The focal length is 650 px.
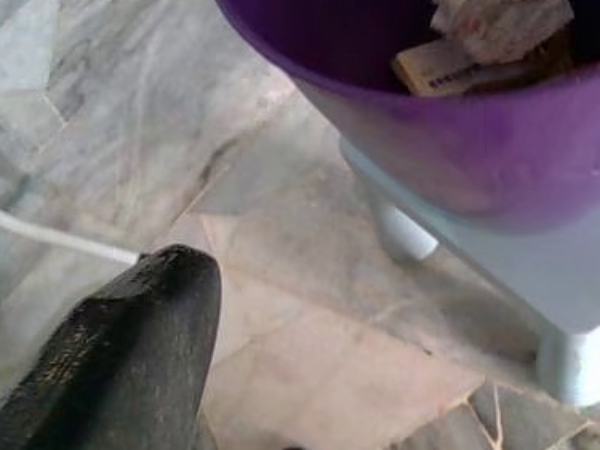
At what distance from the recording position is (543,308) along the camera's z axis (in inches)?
20.78

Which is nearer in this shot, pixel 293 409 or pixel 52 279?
pixel 293 409

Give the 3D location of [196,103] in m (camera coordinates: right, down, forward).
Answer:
(-0.164, -0.194, 1.061)

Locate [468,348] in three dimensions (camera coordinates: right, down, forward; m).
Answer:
(0.205, 0.151, 0.777)

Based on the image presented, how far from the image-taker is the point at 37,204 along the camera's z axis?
111.1 cm

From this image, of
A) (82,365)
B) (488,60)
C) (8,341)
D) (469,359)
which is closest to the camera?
(82,365)

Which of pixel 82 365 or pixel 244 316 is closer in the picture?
pixel 82 365

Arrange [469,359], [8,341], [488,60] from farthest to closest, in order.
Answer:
1. [8,341]
2. [469,359]
3. [488,60]

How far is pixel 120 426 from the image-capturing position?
0.218 ft

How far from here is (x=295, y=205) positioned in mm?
937

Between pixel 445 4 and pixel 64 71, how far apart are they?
870 mm

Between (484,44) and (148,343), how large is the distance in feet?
1.564

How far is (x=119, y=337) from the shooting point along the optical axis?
7.1 cm

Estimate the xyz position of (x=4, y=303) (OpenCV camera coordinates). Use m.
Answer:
(-0.463, 0.124, 1.077)

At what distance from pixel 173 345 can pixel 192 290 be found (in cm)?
1.1

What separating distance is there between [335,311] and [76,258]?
441 millimetres

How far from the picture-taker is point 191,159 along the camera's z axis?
40.59 inches

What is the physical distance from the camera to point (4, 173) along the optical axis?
1161 millimetres

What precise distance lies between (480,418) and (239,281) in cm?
38.0

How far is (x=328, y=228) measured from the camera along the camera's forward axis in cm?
90.6

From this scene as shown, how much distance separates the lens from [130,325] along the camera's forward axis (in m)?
0.073

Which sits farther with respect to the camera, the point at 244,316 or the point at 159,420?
the point at 244,316

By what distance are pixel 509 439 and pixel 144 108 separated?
756 millimetres
